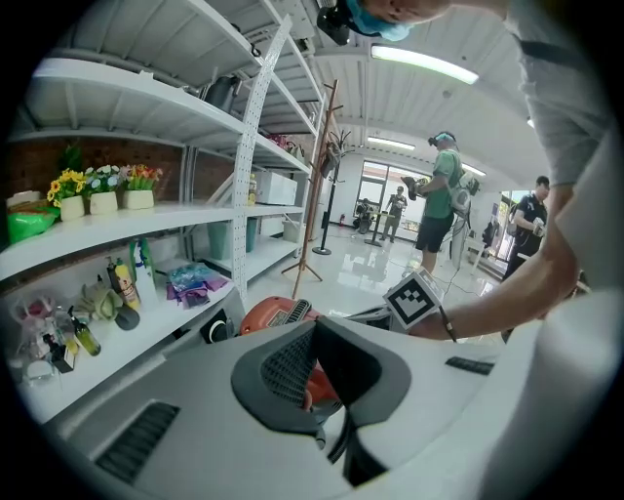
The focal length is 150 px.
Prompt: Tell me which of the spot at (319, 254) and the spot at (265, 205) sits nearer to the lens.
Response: spot at (265, 205)

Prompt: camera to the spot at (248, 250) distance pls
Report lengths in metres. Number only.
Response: 1.21

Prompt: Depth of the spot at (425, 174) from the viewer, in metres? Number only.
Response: 4.17

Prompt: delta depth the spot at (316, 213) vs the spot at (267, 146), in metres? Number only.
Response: 1.63

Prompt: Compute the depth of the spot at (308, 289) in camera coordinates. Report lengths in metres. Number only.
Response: 1.22

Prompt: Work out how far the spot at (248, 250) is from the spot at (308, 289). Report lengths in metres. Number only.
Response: 0.62

